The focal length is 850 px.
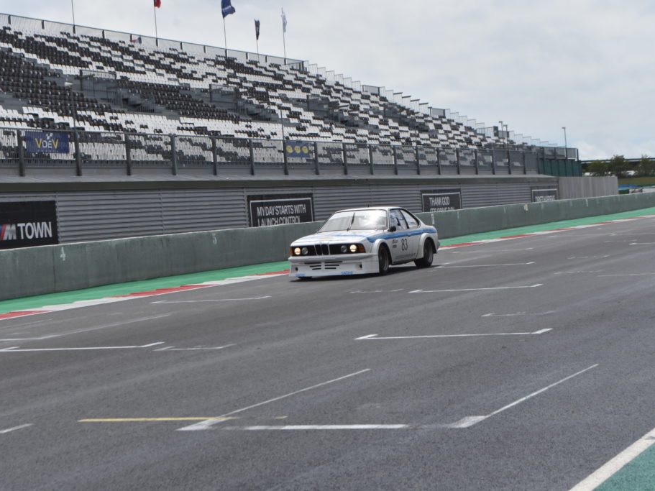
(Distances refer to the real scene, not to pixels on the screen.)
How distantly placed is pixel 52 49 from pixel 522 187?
2620cm

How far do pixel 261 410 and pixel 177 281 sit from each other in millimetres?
14170

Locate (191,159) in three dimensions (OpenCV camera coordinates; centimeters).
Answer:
(-424, -269, 2671)

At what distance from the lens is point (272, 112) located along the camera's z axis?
47.6m

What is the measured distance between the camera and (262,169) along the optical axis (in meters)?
29.3

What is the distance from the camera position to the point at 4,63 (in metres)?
37.0

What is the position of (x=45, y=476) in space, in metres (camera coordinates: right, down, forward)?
(-1.61, 1.32, 4.89)

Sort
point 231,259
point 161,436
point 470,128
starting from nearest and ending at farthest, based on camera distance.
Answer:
point 161,436 < point 231,259 < point 470,128

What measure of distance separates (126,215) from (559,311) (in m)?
16.2

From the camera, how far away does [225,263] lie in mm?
23225

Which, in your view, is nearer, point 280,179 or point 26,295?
point 26,295

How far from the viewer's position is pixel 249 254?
24.2 m

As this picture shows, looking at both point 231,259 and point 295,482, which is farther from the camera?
point 231,259

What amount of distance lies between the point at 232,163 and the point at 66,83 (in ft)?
43.3

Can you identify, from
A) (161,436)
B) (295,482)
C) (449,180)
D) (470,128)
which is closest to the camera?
(295,482)

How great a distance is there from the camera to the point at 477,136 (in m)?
64.8

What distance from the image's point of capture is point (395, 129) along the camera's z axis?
184ft

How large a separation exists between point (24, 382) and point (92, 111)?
94.4ft

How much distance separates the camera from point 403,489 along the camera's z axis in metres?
4.29

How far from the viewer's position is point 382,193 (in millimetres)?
35495

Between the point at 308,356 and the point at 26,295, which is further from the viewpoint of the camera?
the point at 26,295

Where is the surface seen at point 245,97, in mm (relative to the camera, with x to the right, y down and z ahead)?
(-4607, -8327, 48072)

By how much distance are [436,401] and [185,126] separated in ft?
111
